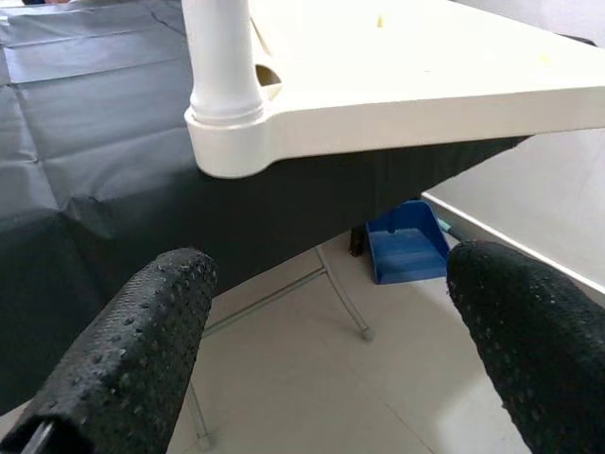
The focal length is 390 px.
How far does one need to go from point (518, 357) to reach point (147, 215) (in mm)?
258

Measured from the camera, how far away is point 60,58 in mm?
525

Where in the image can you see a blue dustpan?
[406, 252]

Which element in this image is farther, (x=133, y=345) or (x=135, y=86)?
(x=135, y=86)

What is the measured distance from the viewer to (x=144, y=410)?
62 millimetres

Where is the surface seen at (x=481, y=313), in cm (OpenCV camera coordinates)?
(3.9, 2.1, 8.4)

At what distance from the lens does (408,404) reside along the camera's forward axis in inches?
33.23

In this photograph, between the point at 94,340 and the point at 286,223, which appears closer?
the point at 94,340

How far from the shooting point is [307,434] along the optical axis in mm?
797

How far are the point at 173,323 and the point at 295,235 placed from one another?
0.282 meters

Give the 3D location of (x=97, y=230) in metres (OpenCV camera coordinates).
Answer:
(-0.142, 0.008, 0.262)

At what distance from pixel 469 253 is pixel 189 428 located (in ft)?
2.881

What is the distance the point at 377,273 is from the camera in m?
1.050

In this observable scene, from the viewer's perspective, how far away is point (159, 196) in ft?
0.913

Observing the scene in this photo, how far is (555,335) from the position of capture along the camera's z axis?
0.212 ft

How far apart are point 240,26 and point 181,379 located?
0.672ft

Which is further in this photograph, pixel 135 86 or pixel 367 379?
pixel 367 379

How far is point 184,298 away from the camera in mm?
81
